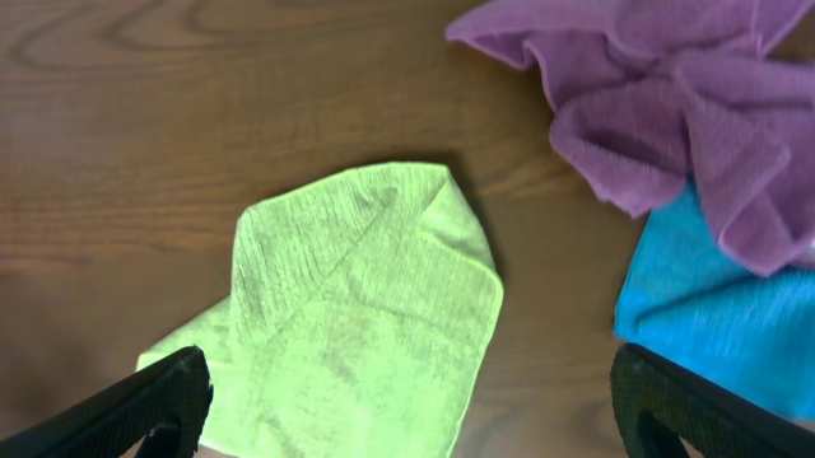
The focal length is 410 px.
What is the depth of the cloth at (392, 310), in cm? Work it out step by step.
Real span ~ 26.6 cm
Edge pixels: (206, 310), (498, 310)
Span in pixels = 498 - 206 = 292 px
Distance from the camera = focal length * real span / span in pixels = 410 * 26.6 / 292 = 37.3 cm
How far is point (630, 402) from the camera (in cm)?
8.7
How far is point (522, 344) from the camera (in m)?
0.351
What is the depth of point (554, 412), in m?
0.341
